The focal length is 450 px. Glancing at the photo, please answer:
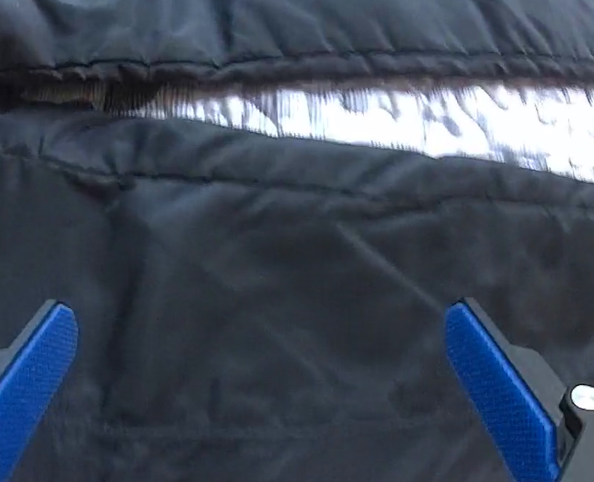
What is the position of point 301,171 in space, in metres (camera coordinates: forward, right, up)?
(0.136, 0.001, 0.021)

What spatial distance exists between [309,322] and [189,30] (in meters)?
0.10

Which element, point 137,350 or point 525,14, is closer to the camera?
point 137,350

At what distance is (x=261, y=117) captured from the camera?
0.449 ft

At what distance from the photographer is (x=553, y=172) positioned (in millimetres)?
149

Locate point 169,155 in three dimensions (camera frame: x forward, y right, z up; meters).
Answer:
(0.131, -0.039, 0.026)

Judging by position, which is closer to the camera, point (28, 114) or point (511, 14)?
point (28, 114)

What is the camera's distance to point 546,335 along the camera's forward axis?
147mm

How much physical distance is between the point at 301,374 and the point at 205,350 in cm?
3.0

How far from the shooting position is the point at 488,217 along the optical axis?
14.5 cm

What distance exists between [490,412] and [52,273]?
12.6 cm

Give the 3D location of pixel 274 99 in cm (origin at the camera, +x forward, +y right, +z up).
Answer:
(13.8, -0.7, 4.5)

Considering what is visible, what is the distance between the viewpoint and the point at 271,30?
0.457 ft

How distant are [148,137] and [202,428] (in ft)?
0.30

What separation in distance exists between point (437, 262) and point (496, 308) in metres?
0.03

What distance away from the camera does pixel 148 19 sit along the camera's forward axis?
134 millimetres

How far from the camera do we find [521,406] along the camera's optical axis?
78 millimetres

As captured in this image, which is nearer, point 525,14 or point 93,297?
point 93,297

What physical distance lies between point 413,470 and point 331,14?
16.0 centimetres

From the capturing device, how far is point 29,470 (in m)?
0.11

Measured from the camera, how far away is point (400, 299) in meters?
0.14
